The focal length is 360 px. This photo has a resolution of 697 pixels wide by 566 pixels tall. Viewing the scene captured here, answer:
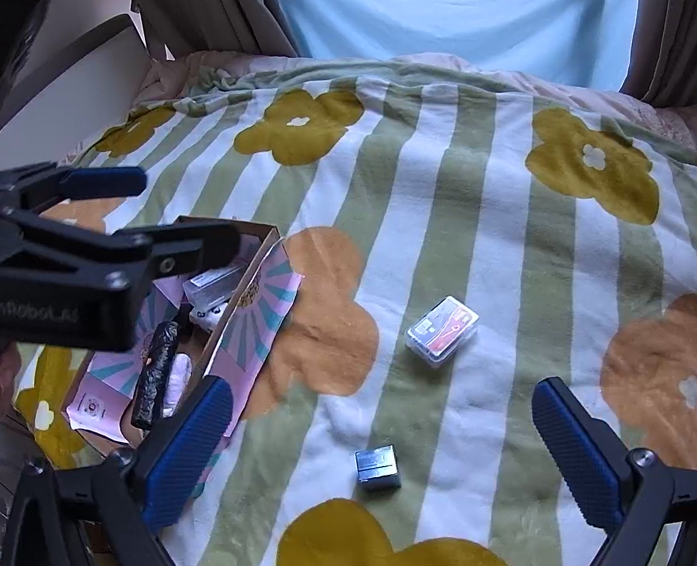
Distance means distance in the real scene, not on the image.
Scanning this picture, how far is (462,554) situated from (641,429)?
0.24 metres

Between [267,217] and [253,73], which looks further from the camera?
[253,73]

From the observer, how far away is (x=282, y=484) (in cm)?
33.3

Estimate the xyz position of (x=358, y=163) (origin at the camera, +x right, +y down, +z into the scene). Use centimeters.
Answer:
(1.5, -19.5, 56.0)

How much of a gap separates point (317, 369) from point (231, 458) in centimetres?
14.8

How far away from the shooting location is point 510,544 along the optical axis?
0.24 m

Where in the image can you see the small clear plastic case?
(442, 330)

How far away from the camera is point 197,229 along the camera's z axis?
0.12m

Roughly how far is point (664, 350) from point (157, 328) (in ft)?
2.16

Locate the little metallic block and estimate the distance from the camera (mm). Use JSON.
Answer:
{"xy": [377, 468], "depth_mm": 308}

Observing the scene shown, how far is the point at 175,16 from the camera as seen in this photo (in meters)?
0.84

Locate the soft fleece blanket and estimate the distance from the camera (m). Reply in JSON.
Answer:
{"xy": [460, 208], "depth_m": 0.487}

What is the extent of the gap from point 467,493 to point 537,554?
4.04 inches

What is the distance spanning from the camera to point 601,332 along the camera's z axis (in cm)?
35.8

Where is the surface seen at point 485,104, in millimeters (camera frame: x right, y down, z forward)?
(257, -345, 587)

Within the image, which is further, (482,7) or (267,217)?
(482,7)

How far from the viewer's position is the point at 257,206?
1.846 ft

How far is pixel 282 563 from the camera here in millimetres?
267

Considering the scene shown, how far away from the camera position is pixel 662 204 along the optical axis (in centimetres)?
38.4

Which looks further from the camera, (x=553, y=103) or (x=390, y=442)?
(x=553, y=103)
